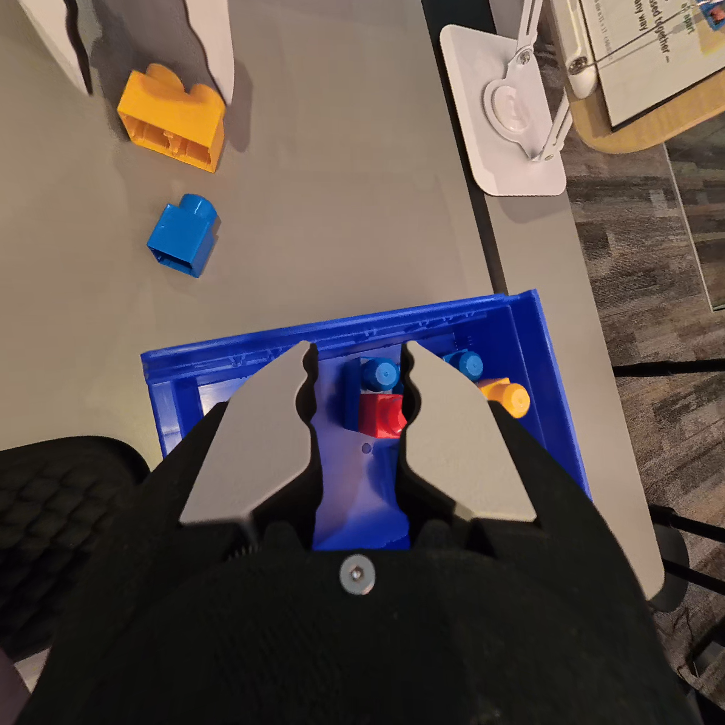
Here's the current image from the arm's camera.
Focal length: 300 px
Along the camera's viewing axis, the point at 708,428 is 173.5 centimetres out.
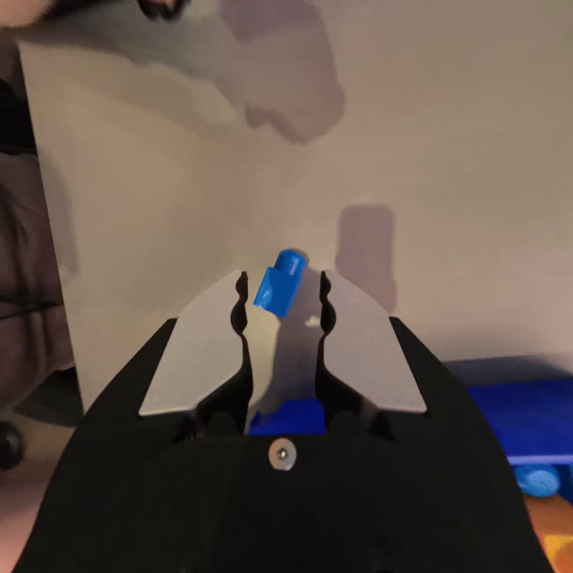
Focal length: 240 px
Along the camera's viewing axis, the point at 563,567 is 13.9 centimetres out.
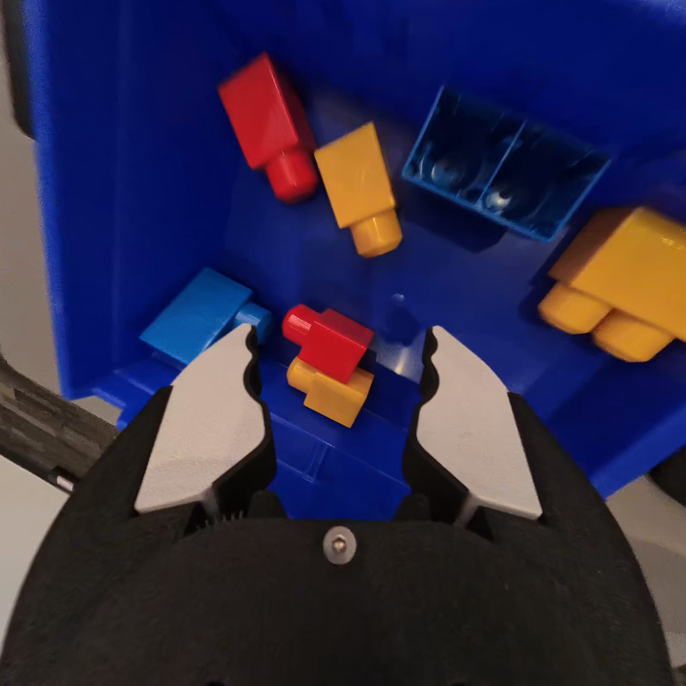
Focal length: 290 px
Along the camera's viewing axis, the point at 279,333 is 22.7 centimetres out.
